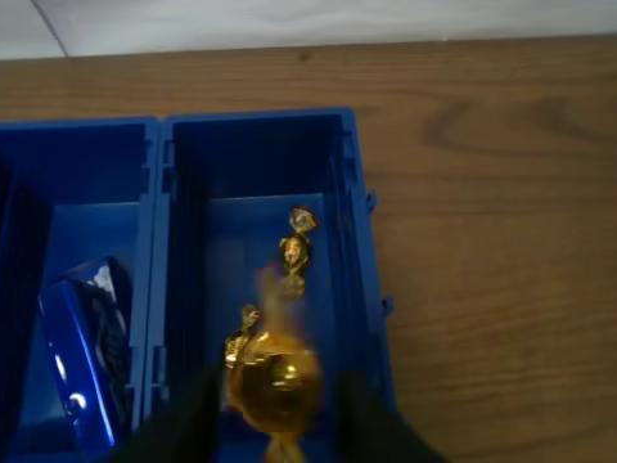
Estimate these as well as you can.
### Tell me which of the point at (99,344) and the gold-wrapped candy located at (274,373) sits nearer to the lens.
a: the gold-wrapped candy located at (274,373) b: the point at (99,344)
a

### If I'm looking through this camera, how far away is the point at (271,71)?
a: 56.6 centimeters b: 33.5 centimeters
b

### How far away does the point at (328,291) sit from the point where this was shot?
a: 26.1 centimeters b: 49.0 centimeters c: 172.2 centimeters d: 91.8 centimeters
a

